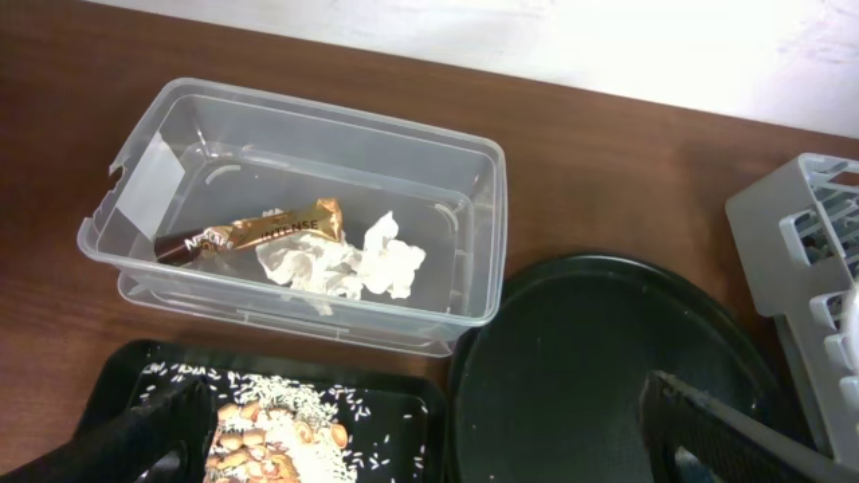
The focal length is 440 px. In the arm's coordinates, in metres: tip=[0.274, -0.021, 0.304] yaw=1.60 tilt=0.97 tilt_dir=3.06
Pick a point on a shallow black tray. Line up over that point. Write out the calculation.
Shallow black tray: at (397, 396)
Going straight down, the gripper lands at: (367, 460)
Error right in the picture ≈ 0.024 m
Error up in the picture ≈ 0.052 m
Picture right, in the arm's axes = (cos(yaw), sin(yaw)) = (cos(1.60), sin(1.60)) = (-0.029, 1.000)
Picture up, in the arm's axes = (-sin(yaw), cos(yaw)) = (-1.000, -0.029)
Move = error right × picture right + error up × picture up = 0.024 × (-0.029, 1.000) + 0.052 × (-1.000, -0.029) = (-0.053, 0.022) m
Goal = tip + move = (0.274, -0.021) + (-0.053, 0.022) = (0.221, 0.001) m
Distance to move = √((-0.053)² + 0.022²) = 0.057 m
Already lined up (within 0.02 m)? 0.057 ≥ 0.02, so no
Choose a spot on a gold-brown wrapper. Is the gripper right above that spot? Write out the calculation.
Gold-brown wrapper: at (317, 220)
Going straight down, the gripper lands at: (367, 460)
Error right in the picture ≈ -0.063 m
Error up in the picture ≈ 0.196 m
Picture right, in the arm's axes = (cos(yaw), sin(yaw)) = (cos(1.60), sin(1.60)) = (-0.029, 1.000)
Picture up, in the arm's axes = (-sin(yaw), cos(yaw)) = (-1.000, -0.029)
Move = error right × picture right + error up × picture up = -0.063 × (-0.029, 1.000) + 0.196 × (-1.000, -0.029) = (-0.194, -0.069) m
Goal = tip + move = (0.274, -0.021) + (-0.194, -0.069) = (0.080, -0.090) m
Distance to move = √((-0.194)² + (-0.069)²) = 0.206 m
Lined up (within 0.02 m)? 0.206 ≥ 0.02, so no
